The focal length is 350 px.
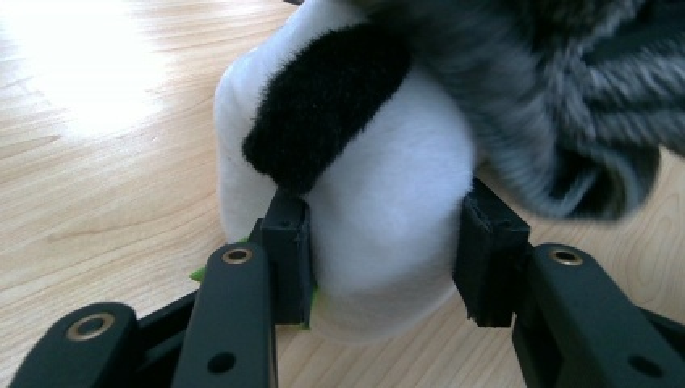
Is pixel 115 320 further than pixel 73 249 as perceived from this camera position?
No

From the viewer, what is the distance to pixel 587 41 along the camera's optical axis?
77 mm

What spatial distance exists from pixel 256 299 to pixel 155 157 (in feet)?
0.53

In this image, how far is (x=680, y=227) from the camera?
0.30m

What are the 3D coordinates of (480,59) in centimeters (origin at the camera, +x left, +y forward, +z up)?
(-3.4, 8.5, 3.3)

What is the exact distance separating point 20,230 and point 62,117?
7.2 cm

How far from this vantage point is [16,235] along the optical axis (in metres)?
0.15

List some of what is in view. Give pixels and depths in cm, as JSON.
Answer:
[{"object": "plush panda", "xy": [380, 186], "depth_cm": 8.5}]

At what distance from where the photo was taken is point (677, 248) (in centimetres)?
28.1

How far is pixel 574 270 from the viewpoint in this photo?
0.07m

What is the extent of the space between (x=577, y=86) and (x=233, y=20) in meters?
0.29

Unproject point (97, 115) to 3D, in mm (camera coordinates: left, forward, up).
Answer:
(140, 198, 45)

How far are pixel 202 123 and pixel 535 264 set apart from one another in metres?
0.20

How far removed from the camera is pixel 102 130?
194mm

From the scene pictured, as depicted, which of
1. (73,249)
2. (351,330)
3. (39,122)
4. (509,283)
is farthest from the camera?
(39,122)

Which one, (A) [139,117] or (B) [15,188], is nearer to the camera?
(B) [15,188]

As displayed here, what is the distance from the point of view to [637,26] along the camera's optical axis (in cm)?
7.5

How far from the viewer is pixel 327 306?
98 millimetres
